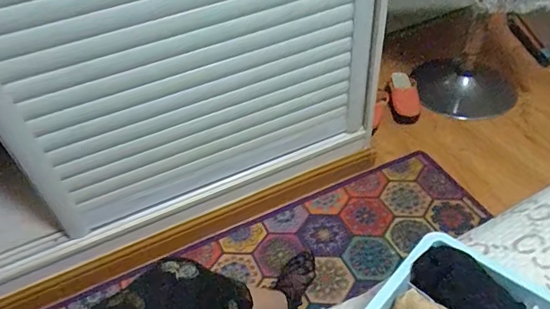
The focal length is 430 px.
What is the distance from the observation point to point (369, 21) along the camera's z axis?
3.250ft

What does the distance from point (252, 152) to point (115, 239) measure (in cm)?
39.1

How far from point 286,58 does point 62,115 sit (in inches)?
18.21

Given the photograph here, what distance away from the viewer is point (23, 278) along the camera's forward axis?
3.203 feet

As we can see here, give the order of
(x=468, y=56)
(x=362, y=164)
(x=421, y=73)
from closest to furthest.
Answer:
(x=362, y=164), (x=468, y=56), (x=421, y=73)

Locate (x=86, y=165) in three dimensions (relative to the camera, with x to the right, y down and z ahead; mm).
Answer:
(-394, 22, 904)

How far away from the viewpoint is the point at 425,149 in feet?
4.26

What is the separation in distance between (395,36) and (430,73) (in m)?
0.24

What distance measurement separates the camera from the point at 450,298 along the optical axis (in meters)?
0.47

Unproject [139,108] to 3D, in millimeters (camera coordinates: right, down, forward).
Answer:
(-273, -92, 869)

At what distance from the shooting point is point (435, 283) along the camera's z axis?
47.6cm

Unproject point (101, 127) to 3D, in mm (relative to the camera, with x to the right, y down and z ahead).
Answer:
(-343, -54, 857)

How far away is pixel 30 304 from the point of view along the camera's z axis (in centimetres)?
99.5

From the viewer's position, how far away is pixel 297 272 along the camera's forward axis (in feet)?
3.34

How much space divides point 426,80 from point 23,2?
125.2 centimetres

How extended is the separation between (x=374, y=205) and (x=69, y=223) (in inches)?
30.09

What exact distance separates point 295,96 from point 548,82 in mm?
896

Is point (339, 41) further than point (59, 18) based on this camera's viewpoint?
Yes

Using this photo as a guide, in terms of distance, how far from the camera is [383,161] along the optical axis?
4.200 ft

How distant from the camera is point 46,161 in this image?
859 millimetres

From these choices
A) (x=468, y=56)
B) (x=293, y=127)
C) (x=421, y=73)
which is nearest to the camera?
(x=293, y=127)

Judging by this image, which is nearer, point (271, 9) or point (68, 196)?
point (271, 9)

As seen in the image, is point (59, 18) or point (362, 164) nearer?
point (59, 18)
